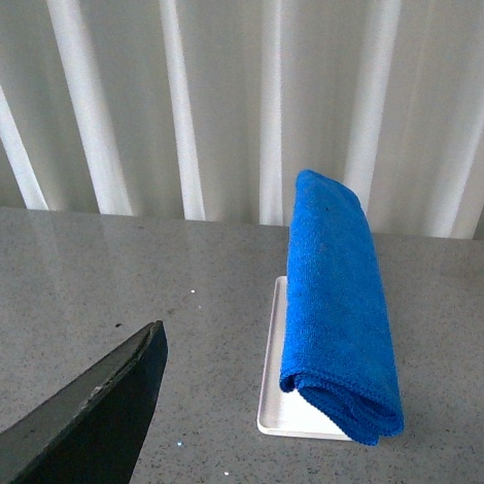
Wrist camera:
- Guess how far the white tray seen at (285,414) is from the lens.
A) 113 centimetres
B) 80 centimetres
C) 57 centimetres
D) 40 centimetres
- D) 40 centimetres
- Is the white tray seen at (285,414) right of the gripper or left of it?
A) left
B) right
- A) left
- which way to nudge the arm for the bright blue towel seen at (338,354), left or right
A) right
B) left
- A) right
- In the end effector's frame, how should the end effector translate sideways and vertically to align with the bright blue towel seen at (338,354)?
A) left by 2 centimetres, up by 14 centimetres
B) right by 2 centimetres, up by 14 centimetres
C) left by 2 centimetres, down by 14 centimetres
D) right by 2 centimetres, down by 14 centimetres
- D) right by 2 centimetres, down by 14 centimetres
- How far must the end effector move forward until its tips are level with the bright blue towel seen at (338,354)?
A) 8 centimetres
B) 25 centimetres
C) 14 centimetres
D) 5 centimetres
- C) 14 centimetres
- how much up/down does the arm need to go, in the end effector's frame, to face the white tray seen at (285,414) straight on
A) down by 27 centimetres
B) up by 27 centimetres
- A) down by 27 centimetres
